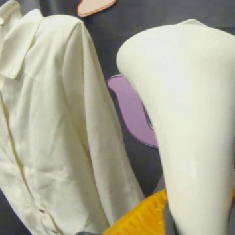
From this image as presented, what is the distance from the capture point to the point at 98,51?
664 mm

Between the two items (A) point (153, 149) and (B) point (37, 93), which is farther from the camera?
(A) point (153, 149)

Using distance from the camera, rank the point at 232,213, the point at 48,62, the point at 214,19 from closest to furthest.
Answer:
the point at 232,213
the point at 48,62
the point at 214,19

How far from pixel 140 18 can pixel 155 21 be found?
51 mm

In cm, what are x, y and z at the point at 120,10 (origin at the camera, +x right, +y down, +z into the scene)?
(-1.7, -36.2, 58.3)

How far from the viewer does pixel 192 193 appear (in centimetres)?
10.1

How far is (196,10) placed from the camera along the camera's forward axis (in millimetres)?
474

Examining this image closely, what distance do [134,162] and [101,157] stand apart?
43.6 centimetres

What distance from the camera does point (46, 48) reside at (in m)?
0.316

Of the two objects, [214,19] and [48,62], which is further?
[214,19]

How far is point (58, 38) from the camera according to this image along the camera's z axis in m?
0.312

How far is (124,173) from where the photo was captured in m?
0.365

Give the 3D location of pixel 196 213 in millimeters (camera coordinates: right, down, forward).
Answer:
(35, 59, 97)

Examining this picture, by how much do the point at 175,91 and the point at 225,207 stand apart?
0.261 feet

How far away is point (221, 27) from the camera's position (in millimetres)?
455

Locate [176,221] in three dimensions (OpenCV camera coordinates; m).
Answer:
(0.026, 0.067, 0.103)

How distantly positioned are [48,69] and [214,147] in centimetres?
28.3

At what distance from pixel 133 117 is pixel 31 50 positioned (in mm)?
431

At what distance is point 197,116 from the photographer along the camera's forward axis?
0.107 meters

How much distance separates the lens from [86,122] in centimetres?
32.9

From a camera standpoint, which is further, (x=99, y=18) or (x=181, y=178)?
(x=99, y=18)

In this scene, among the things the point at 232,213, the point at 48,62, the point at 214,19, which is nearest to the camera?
the point at 232,213

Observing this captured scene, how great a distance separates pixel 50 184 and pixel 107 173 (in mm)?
117
